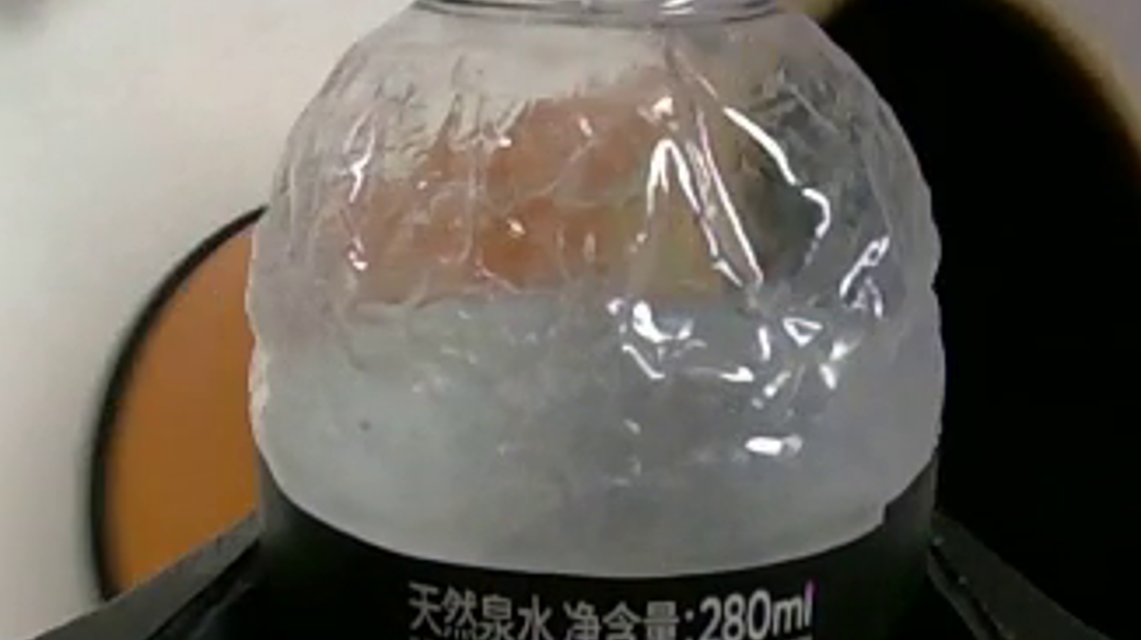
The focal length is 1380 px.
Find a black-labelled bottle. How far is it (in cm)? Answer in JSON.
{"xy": [586, 564], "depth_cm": 9.5}
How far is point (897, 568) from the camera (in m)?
0.110
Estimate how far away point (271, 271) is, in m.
0.109
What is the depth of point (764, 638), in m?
0.100
